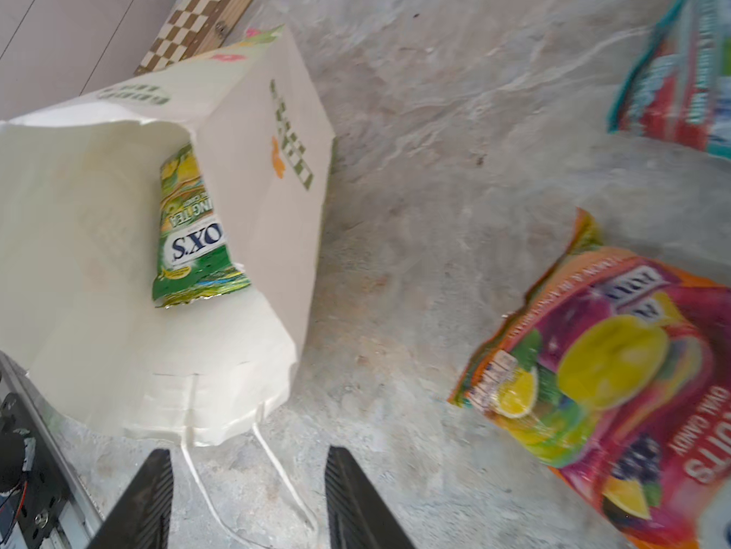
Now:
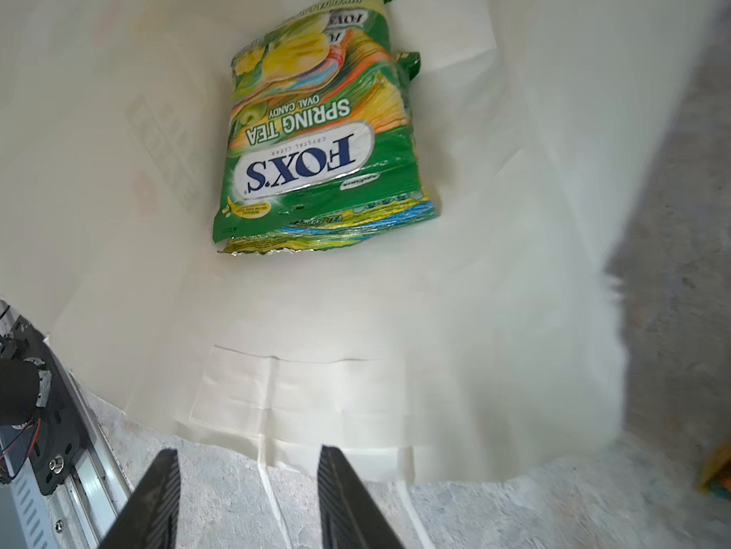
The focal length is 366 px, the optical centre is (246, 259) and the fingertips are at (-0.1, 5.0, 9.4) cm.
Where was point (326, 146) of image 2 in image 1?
[221, 222]
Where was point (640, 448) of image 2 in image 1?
[436, 390]
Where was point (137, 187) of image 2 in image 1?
[90, 269]
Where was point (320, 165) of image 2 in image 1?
[219, 234]
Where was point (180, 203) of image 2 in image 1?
[124, 276]
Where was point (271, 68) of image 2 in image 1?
[183, 173]
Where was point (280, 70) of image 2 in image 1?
[188, 174]
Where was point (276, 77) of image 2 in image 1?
[186, 179]
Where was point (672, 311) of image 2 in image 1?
[442, 295]
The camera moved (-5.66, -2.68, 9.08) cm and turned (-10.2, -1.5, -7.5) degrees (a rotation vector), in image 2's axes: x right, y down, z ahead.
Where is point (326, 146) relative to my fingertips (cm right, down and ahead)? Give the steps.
In image 1: (221, 222)
Lens distortion: small
Corrected for the turn = (221, 222) rotated by (10.2, 1.5, 7.5) degrees = (239, 152)
Disparity in x = 239 - 326 = -87 px
Pixels from centre = 239 - 246 = -7 px
Depth = (focal length * move right - pixels from centre * move ahead) / disparity = (366 * (-5.66) - (-7) * 9.08) / (-87) = (-2071.56 - (-63.56)) / (-87) = -2008 / (-87) = 23.1 cm
Right of the camera ≈ 5.1 cm
Down from the camera ≈ -6.7 cm
Offset = (right, down, depth) - fingertips = (5.1, -6.7, 23.1) - (-0.1, 5.0, 9.4) = (5.2, -11.7, 13.7) cm
If I closed now, would that point be between the fingertips? no
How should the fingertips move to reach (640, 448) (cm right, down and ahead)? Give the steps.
In image 1: (436, 390)
Lens distortion: small
Corrected for the turn = (436, 390) rotated by (10.2, 1.5, 7.5) degrees = (424, 344)
Disparity in x = 424 - 640 = -216 px
Pixels from centre = 424 - 246 = 178 px
Depth = (focal length * move right - pixels from centre * move ahead) / disparity = (366 * (-5.66) - 178 * 9.08) / (-216) = (-2071.56 - 1616.24) / (-216) = -3687.8 / (-216) = 17.1 cm
Right of the camera ≈ 18.5 cm
Down from the camera ≈ 8.2 cm
Offset = (right, down, depth) - fingertips = (18.5, 8.2, 17.1) - (-0.1, 5.0, 9.4) = (18.6, 3.2, 7.7) cm
If I closed now, would that point be between the fingertips? no
